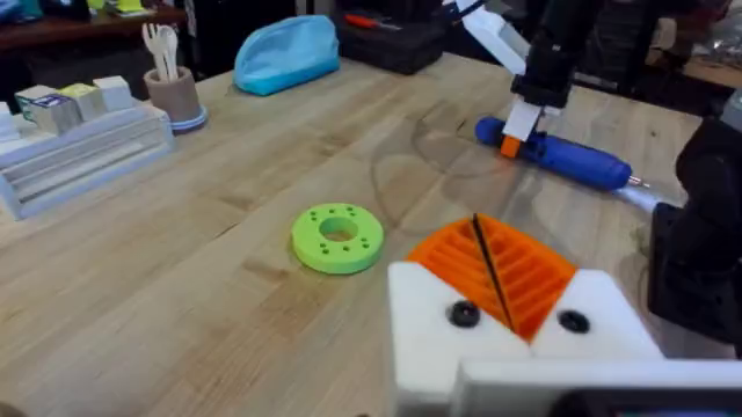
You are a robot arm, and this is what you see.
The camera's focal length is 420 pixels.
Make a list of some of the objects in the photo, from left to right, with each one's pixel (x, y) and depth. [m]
small box: [23, 99]; 0.439 m
white wooden crate: [39, 170]; 0.428 m
small box: [56, 114]; 0.433 m
small box: [88, 99]; 0.462 m
small box: [116, 94]; 0.485 m
wooden utensil: [152, 41]; 0.550 m
wooden utensil: [168, 38]; 0.555 m
brown cup: [179, 99]; 0.546 m
light blue pouch: [283, 55]; 0.696 m
green ring: [311, 246]; 0.387 m
black tool bag: [408, 50]; 0.782 m

